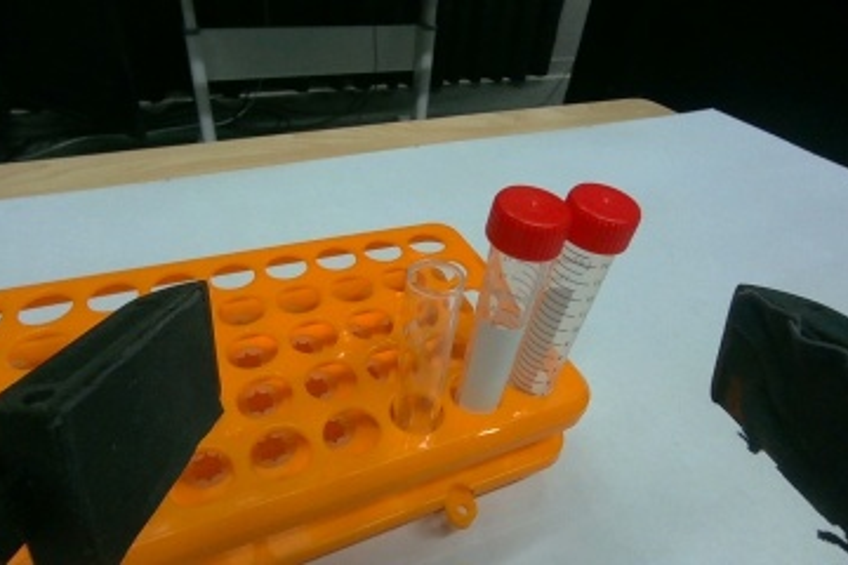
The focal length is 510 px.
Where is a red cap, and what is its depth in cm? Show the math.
Location: (528, 215)
Endpoints: (490, 211), (566, 236)
Apparent size = √((566 - 490)² + (236 - 211)²) = 80 px
True size ≈ 2.0 cm
Distance from the camera = focal length · true size / apparent size = 510 · 2.0 / 80 = 12.8 cm
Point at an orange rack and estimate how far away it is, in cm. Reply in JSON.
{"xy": [307, 476], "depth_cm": 14.9}
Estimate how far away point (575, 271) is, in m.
0.15
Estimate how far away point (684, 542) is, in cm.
19.3
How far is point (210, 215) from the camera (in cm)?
33.2
